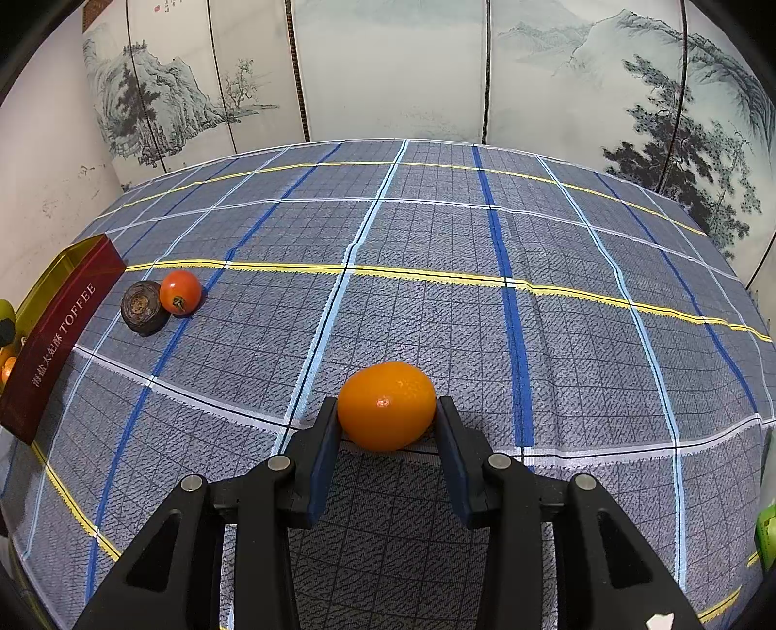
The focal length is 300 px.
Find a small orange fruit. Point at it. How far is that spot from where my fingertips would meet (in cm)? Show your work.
Where the fingertips would meet: pixel (388, 411), depth: about 12.9 cm
Small orange fruit: pixel (386, 405), depth: about 9.9 cm
Ahead = object depth - fingertip depth = 9.9 - 12.9 = -3.0 cm
Right of the fingertips: about -0.1 cm
Down from the fingertips: about -1.1 cm
Straight-line distance = sqrt(ahead^2 + right^2 + down^2) = sqrt((-3.0)^2 + (-0.1)^2 + (-1.1)^2) = 3.2 cm
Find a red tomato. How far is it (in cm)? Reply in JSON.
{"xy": [182, 290], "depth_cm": 16.2}
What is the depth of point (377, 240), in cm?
21.4
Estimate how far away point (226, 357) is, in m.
0.153
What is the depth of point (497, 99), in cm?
53.2
